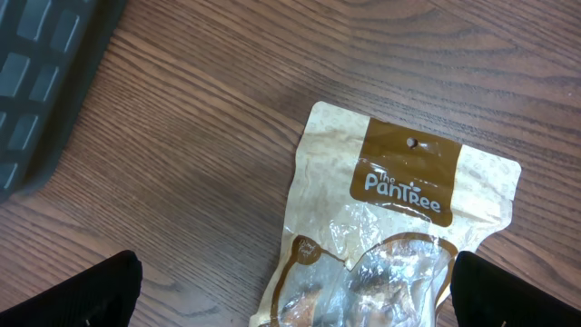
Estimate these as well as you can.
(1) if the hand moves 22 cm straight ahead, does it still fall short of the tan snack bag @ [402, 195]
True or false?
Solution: False
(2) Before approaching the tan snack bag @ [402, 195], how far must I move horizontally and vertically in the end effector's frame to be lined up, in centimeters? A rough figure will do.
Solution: right: 8, down: 3
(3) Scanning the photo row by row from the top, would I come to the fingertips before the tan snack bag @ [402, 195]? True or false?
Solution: False
